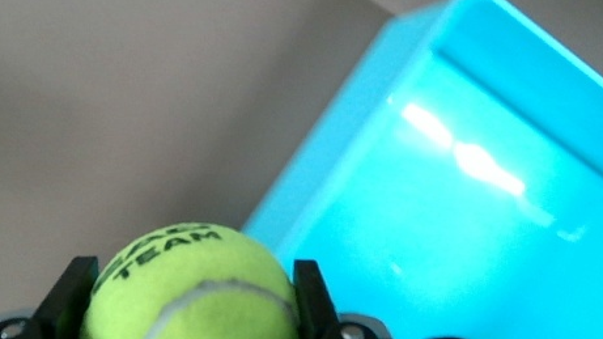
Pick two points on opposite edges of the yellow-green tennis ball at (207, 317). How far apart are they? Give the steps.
Actual size ≈ 5.5 cm
Edge pixels: (85, 317), (296, 317)
Size in pixels = 296 - 85 = 211 px
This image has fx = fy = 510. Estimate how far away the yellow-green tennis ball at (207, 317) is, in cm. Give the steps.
Depth = focal length × actual size / size in pixels = 510 × 5.5 / 211 = 13.3 cm
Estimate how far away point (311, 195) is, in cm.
27.1
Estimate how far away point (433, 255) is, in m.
0.378
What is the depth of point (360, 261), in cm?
37.3
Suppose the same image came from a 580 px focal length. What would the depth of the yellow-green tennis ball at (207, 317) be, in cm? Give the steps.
Depth = focal length × actual size / size in pixels = 580 × 5.5 / 211 = 15.1 cm
